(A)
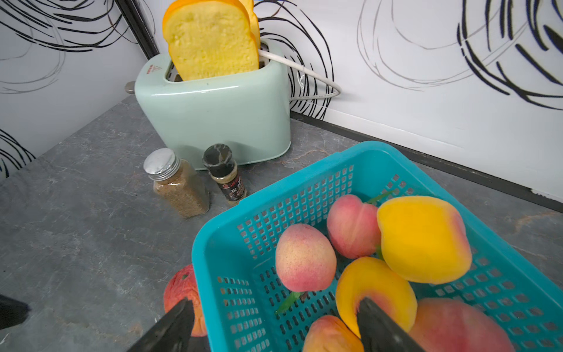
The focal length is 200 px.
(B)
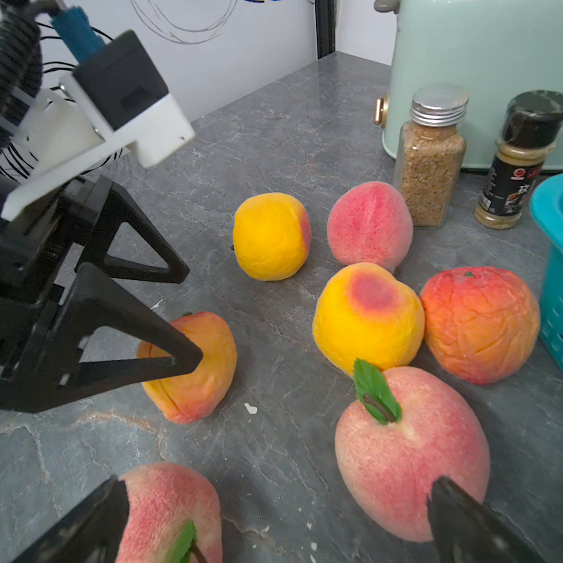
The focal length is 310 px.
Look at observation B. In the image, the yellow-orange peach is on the left.
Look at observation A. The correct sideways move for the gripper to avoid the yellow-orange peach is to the left.
